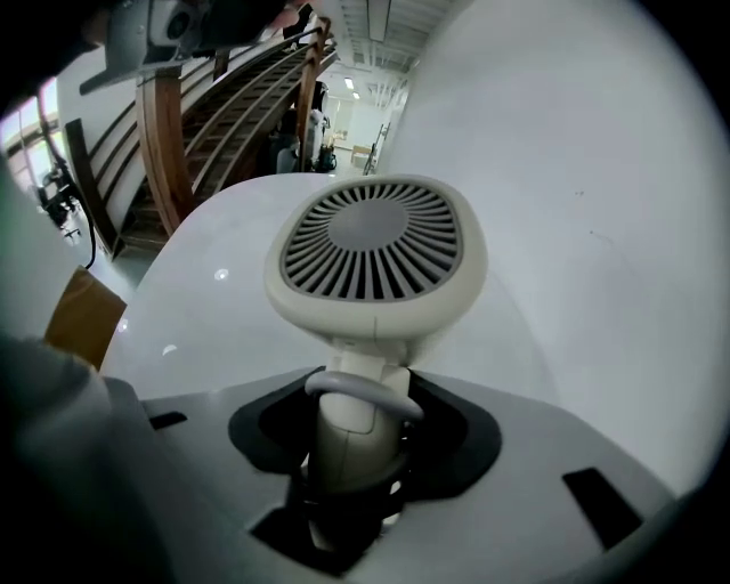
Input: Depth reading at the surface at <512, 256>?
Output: 281 mm
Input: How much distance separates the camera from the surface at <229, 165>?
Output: 1028 mm
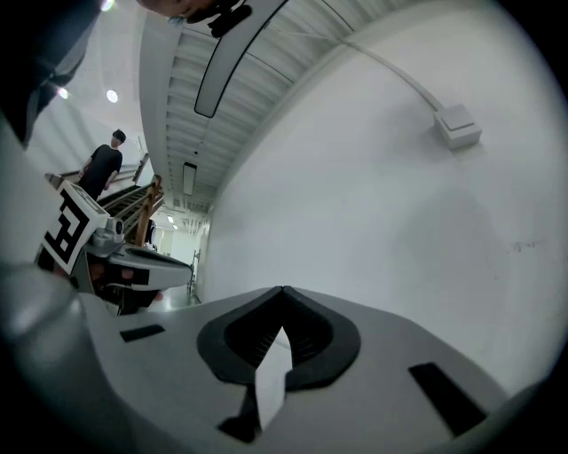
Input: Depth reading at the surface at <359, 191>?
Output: 320 mm
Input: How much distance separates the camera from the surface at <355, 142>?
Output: 343 mm
